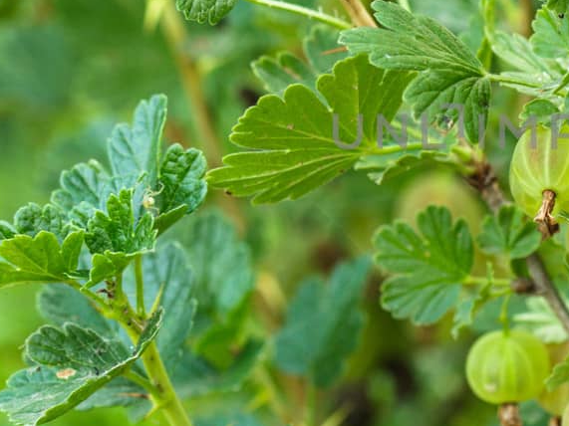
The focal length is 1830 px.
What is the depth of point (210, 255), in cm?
39.4
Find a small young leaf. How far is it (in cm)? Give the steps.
Pixel: (310, 132)
Edges: (217, 187), (407, 76)
Size in the image = √((407 - 217)² + (187 - 76)²) = 220 px
Physical size ≈ 3.7 cm
Depth = focal length · physical size / size in the image = 1830 · 3.7 / 220 = 30.8 cm
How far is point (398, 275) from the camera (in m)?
0.335
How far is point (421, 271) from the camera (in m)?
0.334
